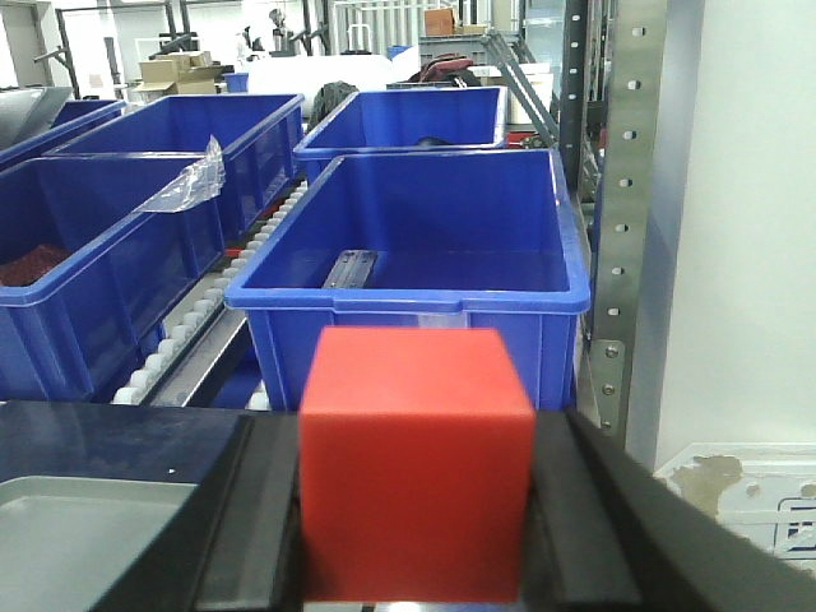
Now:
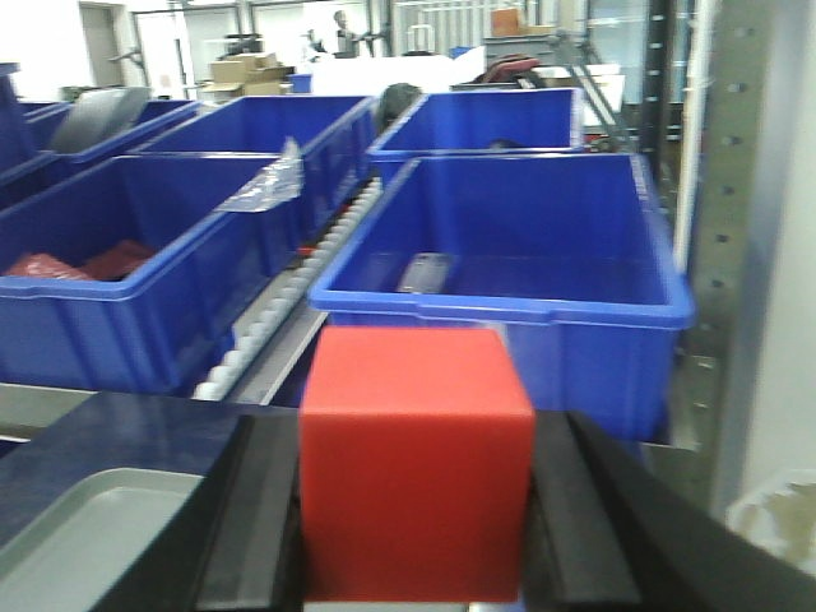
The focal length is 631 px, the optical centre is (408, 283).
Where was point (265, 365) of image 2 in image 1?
[187, 366]
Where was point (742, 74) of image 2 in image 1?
[640, 72]
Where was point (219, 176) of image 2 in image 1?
[140, 177]
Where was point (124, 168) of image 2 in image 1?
[40, 170]
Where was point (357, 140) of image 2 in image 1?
[287, 139]
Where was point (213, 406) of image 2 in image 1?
[132, 410]
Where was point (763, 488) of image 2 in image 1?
[672, 463]
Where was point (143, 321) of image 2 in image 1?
[54, 326]
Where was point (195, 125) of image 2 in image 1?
[116, 125]
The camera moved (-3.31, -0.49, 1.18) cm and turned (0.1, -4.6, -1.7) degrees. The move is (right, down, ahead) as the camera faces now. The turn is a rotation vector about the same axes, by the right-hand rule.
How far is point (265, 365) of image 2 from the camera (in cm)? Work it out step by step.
Match in image 1: (187, 366)
Lens distortion: small
With the camera's turn undone = (187, 366) rotated by (-0.1, 4.6, 1.7) degrees = (240, 359)
Disparity in x = 240 − 265 = -25 px
Pixels from centre = 240 − 408 = -168 px
Depth = (focal length × move right − pixels from centre × move ahead) ÷ disparity = (631 × (-3.31) − (-168) × 1.18) ÷ (-25) = (-2088.61 − (-198.24)) ÷ (-25) = -1890.37 ÷ (-25) = 75.6 cm
